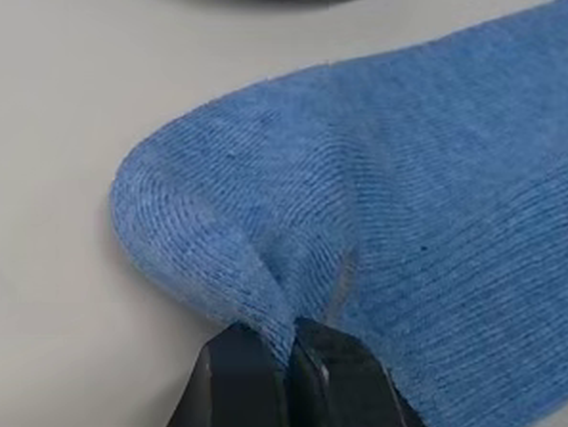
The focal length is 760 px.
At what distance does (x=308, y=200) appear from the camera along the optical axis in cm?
11.0

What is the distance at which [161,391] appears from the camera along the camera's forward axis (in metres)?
0.099

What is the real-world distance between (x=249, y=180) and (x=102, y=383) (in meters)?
0.035

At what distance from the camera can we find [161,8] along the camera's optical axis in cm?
15.0

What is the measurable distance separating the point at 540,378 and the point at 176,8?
95 mm

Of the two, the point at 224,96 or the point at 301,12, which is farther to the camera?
the point at 301,12

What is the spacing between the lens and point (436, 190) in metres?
0.126

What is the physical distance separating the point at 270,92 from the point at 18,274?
5.0 cm

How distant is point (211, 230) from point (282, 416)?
0.119 feet

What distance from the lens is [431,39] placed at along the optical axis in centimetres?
16.3

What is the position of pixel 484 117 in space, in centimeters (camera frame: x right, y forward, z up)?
(3.6, 14.3, 1.7)

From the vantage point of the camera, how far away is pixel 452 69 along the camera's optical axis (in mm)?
153

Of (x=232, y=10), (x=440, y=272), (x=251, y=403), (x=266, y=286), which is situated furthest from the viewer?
(x=232, y=10)

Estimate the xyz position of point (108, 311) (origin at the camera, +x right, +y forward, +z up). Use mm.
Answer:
(-25, 104, -14)

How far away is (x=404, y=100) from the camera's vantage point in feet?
0.467

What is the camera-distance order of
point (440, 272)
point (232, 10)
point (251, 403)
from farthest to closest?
point (232, 10)
point (440, 272)
point (251, 403)

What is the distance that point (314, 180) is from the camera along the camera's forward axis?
0.371 feet

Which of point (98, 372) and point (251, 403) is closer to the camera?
point (251, 403)

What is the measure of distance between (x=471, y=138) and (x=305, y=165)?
0.123ft

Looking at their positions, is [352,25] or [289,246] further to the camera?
[352,25]

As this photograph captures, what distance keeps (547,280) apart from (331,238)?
0.038 meters

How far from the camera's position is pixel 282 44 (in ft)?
0.494

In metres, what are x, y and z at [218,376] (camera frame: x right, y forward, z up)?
(-0.007, 0.076, -0.016)
